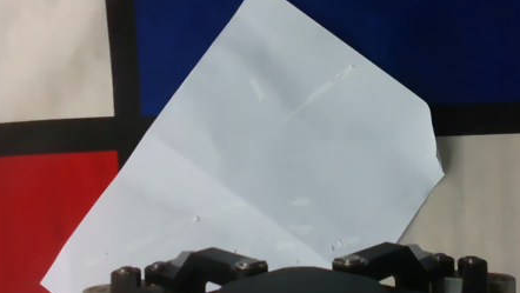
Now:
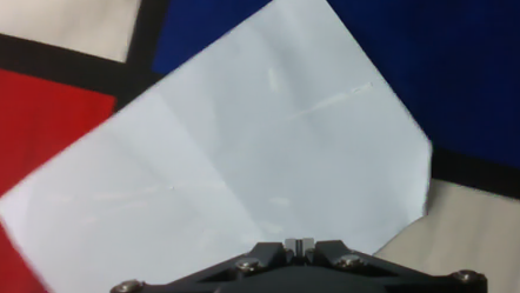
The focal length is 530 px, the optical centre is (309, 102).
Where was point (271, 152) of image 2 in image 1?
[277, 158]
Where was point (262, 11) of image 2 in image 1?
[228, 26]
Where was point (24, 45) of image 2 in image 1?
[19, 128]
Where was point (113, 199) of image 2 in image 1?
[143, 246]
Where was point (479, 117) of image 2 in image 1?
[470, 62]
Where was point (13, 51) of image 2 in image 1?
[11, 136]
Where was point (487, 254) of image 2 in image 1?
[519, 195]
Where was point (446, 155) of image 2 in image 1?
[448, 110]
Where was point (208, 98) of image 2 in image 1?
[202, 125]
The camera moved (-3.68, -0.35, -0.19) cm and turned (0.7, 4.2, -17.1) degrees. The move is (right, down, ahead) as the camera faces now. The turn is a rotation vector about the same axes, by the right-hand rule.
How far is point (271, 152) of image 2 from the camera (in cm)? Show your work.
Same point in image 1: (277, 158)
Lens distortion: small
Without the rotation = (277, 158) rotated by (-0.7, -4.2, 17.1) degrees = (222, 147)
Disparity in x = 222 - 271 = -49 px
Pixels from centre = 222 - 309 = -87 px
Depth = (focal length · move right - pixels from centre · move ahead) / disparity = (530 · (-3.68) - (-87) · (-0.19)) / (-49) = (-1950.4 - 16.53) / (-49) = -1966.93 / (-49) = 40.1 cm
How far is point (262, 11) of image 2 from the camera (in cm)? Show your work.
Same point in image 1: (228, 26)
Lens distortion: small
Without the rotation = (228, 26) rotated by (-0.7, -4.2, 17.1) degrees = (214, 5)
Disparity in x = 214 - 262 = -48 px
Pixels from centre = 214 - 309 = -95 px
Depth = (focal length · move right - pixels from centre · move ahead) / disparity = (530 · (-3.68) - (-95) · (-0.19)) / (-48) = (-1950.4 - 18.05) / (-48) = -1968.45 / (-48) = 41.0 cm
